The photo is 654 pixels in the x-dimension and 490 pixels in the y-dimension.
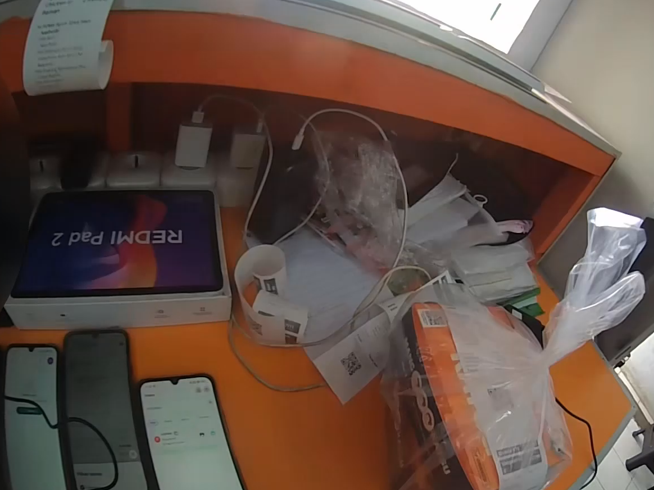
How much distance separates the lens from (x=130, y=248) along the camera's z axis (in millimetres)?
341

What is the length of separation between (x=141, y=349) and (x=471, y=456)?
307 millimetres

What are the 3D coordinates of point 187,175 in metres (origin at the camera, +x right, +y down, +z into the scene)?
(-0.200, -0.096, 0.451)

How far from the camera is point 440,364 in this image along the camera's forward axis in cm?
24.7

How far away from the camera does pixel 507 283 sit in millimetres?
529

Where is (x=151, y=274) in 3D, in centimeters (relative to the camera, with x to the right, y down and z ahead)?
(-18.3, 2.8, 32.2)

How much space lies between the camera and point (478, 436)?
201 millimetres

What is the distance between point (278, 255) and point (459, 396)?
9.22 inches

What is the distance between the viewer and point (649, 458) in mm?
1066

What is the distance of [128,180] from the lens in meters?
0.41

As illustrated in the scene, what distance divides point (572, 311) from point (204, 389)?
1.024ft

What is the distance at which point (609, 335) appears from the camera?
1.962 ft

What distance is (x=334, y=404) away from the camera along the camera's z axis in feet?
1.05

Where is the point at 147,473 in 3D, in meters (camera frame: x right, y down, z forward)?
(-0.164, 0.186, 0.215)

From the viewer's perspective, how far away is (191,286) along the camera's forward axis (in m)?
0.33
